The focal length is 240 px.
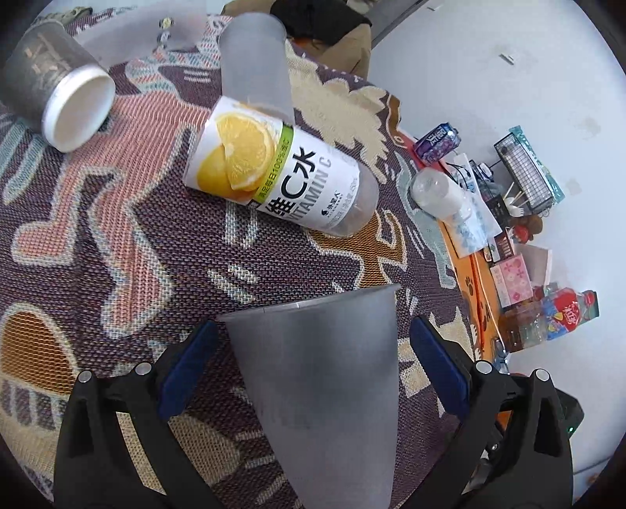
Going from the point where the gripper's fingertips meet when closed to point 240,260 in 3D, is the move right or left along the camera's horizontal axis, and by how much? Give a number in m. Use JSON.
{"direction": "left", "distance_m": 0.047}

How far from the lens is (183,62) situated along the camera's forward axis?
0.611 ft

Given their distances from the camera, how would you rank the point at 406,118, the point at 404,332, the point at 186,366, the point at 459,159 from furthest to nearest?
the point at 406,118 → the point at 459,159 → the point at 404,332 → the point at 186,366

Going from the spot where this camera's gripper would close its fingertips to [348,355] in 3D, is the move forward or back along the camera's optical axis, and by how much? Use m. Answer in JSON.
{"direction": "back", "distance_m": 0.042}

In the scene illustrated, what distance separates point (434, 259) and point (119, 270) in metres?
0.36

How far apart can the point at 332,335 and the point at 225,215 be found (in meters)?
0.11

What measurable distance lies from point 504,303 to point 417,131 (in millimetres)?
903

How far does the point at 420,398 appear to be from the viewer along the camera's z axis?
197 millimetres

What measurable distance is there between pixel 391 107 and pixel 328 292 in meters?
0.45

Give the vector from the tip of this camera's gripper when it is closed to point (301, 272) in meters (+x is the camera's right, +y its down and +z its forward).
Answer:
(-0.008, -0.019, 0.045)

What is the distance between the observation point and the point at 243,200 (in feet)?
0.47

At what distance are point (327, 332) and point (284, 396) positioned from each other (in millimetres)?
35

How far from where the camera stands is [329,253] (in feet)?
0.66

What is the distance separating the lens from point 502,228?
59.8 centimetres

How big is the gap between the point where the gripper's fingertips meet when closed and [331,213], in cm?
6.6

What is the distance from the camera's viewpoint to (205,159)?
0.11 meters

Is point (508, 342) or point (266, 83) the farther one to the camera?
point (508, 342)

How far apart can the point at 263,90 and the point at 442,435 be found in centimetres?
41.2

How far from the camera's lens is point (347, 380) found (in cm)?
8.8

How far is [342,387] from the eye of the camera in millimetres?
87

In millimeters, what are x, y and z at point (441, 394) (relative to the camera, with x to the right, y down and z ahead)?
(51, 57, 73)

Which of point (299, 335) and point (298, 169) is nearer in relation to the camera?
point (299, 335)

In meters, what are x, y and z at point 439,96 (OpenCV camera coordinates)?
(0.629, -0.767, 0.888)

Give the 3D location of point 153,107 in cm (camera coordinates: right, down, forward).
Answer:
(-14.0, -12.6, 14.8)

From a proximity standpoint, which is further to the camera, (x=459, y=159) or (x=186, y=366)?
(x=459, y=159)

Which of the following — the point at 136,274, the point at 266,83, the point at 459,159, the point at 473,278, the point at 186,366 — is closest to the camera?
the point at 186,366

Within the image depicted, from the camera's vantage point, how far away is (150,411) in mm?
45
